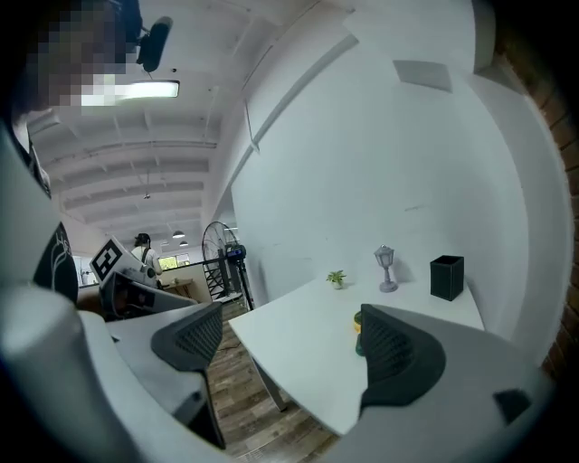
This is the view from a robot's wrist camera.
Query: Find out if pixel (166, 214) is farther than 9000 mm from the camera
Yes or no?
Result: no
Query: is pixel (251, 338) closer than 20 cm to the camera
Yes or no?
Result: no
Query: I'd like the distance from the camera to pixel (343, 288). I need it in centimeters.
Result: 63 cm
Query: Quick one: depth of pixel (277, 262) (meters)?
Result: 1.25 m
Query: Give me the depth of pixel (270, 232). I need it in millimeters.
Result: 1268 mm
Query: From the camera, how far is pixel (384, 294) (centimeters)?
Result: 45 cm
